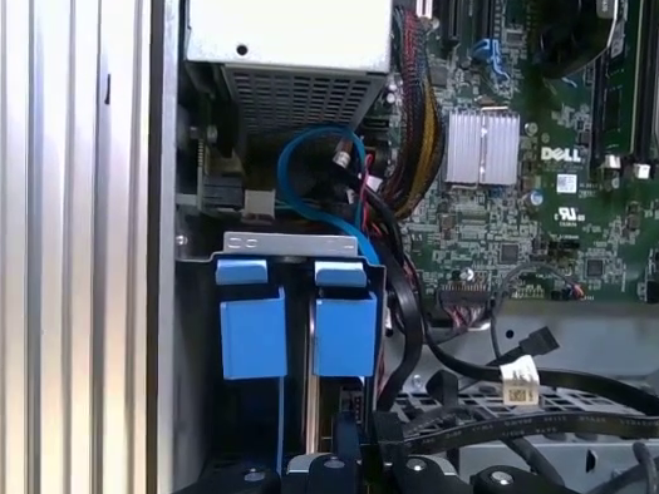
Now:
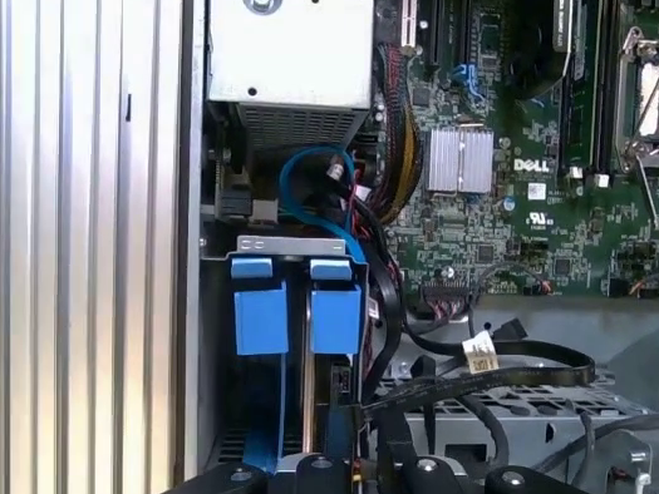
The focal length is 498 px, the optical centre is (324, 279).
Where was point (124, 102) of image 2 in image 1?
[103, 83]
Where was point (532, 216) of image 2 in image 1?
[562, 211]
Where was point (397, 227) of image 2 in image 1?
[410, 223]
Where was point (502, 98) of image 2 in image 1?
[528, 78]
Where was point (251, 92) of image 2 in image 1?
[241, 50]
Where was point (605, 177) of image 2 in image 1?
[646, 167]
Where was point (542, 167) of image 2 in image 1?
[573, 156]
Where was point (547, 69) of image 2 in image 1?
[588, 39]
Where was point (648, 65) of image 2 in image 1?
out of view
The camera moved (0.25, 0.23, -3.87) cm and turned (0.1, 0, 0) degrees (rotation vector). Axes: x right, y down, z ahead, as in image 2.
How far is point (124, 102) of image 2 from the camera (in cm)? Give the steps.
In image 1: (103, 83)
Lens distortion: small
Without the rotation = (103, 83) rotated by (-0.1, 0, 0) degrees = (103, 84)
Shift in x = 103 − 124 = -21 px
Pixels from centre = 103 − 324 = -221 px
Depth = (focal length × move right − pixels from centre × move ahead) ÷ shift = (498 × 0.25 − (-221) × (-3.87)) ÷ (-21) = (124.5 − 855.27) ÷ (-21) = -730.77 ÷ (-21) = 34.8 cm
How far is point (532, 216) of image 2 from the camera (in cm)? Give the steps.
In image 1: (562, 211)
Lens distortion: small
Without the rotation = (562, 211) rotated by (-0.1, 0, 0) degrees = (562, 212)
Shift in x = 562 − 532 = 30 px
Pixels from centre = 562 − 324 = 238 px
Depth = (focal length × move right − pixels from centre × move ahead) ÷ shift = (498 × 0.25 − 238 × (-3.87)) ÷ 30 = (124.5 − (-921.06)) ÷ 30 = 1045.56 ÷ 30 = 34.9 cm
